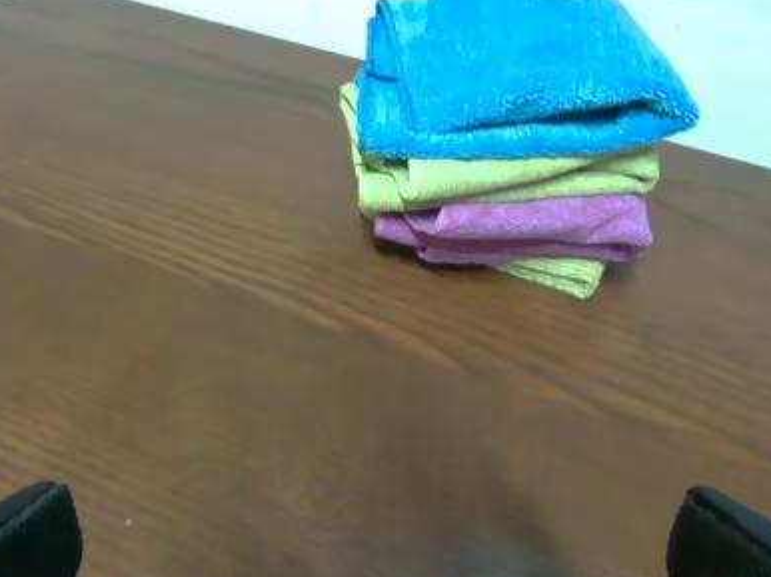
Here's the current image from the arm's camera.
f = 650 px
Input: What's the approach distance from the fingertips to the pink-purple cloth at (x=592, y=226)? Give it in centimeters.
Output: That'd be 26 cm.
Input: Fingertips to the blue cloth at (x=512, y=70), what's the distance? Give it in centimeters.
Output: I estimate 28 cm.
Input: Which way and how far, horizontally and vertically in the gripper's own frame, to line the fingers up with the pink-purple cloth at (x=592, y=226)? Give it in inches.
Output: It's 5 in right and 2 in down in the gripper's frame.
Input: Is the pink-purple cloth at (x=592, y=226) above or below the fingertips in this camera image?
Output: The pink-purple cloth at (x=592, y=226) appears above the fingertips in the camera image.
